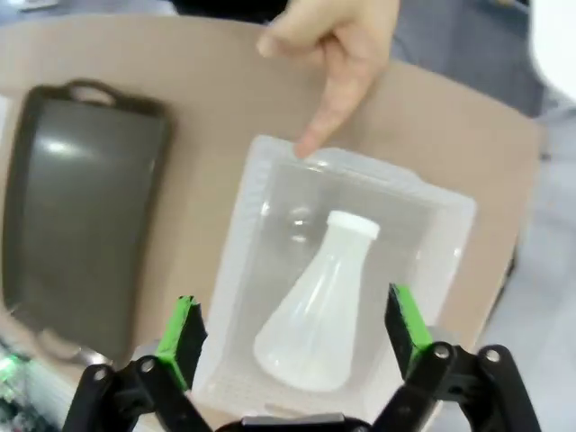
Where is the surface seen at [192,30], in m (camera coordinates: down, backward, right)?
(-0.245, -0.347, -0.122)

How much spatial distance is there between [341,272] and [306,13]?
0.742 feet

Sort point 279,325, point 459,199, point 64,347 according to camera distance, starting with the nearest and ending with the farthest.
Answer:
point 459,199, point 279,325, point 64,347

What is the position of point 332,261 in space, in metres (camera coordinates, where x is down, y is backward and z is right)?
(0.036, -0.311, 0.042)

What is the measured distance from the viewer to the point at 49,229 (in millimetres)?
396

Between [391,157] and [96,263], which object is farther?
[96,263]

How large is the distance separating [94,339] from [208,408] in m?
0.198

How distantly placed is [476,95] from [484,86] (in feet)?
3.474

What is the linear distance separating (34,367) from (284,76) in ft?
2.950

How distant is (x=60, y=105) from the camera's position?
14.66 inches

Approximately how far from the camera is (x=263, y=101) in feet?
1.141

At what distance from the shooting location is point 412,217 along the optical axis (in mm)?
343

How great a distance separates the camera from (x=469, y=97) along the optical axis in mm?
319

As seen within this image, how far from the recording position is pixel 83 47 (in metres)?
0.367

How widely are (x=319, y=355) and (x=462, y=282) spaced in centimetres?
19.3

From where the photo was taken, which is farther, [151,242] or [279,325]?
[151,242]

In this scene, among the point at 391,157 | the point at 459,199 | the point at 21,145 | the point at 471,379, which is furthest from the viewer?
the point at 21,145

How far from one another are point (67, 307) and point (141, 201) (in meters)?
0.224

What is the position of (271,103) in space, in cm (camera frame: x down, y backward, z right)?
(-13.5, -34.7, -2.0)

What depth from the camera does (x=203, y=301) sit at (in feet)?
1.252

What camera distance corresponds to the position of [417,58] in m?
1.113

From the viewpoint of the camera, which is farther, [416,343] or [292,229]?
[292,229]

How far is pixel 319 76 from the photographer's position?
0.337 meters
